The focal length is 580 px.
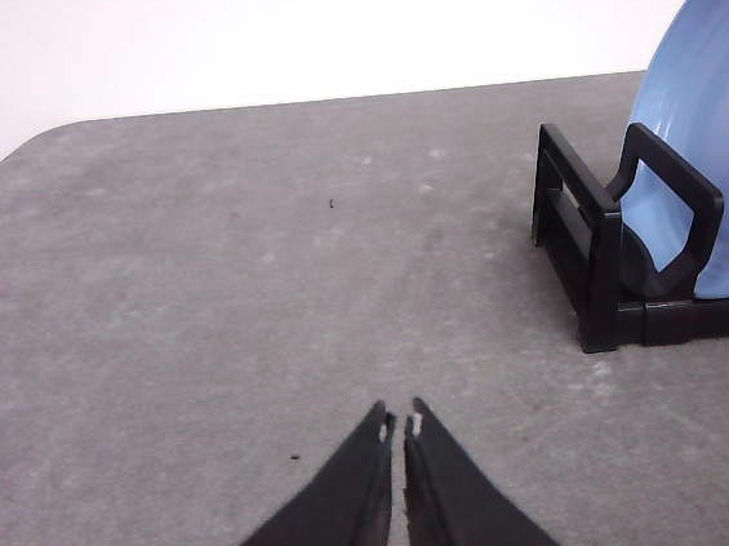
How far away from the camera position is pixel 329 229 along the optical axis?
0.437m

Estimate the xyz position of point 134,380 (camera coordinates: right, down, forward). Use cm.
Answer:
(-12.1, 5.7, 31.9)

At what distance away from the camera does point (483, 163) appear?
0.508m

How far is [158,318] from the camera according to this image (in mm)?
364

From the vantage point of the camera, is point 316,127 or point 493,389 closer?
point 493,389

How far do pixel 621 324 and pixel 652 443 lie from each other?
67mm

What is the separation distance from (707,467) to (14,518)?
28.7 cm

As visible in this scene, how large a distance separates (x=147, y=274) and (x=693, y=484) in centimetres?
34.4

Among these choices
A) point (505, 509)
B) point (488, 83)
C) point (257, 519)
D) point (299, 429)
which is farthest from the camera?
point (488, 83)

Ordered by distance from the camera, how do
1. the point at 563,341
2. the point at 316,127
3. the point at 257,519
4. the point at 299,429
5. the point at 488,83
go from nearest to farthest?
the point at 257,519, the point at 299,429, the point at 563,341, the point at 316,127, the point at 488,83

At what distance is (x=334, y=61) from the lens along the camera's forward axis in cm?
68.5

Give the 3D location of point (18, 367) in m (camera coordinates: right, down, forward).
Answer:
(-0.192, 0.053, 0.339)

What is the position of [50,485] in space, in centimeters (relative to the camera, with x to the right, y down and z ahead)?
(-13.7, 9.3, 26.5)

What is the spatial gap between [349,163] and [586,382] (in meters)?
0.325

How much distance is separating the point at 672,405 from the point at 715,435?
21 mm

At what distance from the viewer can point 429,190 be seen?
47.6 cm

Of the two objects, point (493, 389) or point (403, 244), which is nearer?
point (493, 389)

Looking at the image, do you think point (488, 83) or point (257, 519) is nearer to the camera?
point (257, 519)

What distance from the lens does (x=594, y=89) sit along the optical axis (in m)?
0.641

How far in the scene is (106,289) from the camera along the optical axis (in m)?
0.398

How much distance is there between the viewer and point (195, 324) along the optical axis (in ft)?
1.164

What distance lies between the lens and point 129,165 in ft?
1.927

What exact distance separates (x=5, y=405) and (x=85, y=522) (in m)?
0.102
